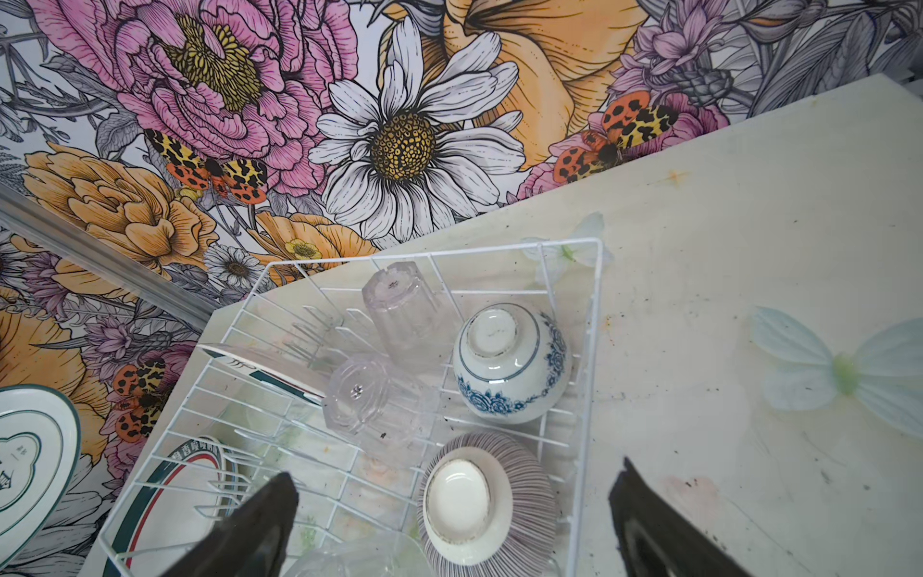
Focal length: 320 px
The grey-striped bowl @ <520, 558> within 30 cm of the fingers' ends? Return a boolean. true
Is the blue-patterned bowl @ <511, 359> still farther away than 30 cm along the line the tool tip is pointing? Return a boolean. false
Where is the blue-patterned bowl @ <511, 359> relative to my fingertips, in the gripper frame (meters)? right: 0.051 m, then down: 0.069 m, then forward: 0.157 m
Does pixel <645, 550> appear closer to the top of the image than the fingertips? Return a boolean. false
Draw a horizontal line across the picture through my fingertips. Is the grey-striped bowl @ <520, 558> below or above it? below
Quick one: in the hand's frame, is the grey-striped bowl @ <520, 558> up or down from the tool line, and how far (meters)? down: 0.143 m
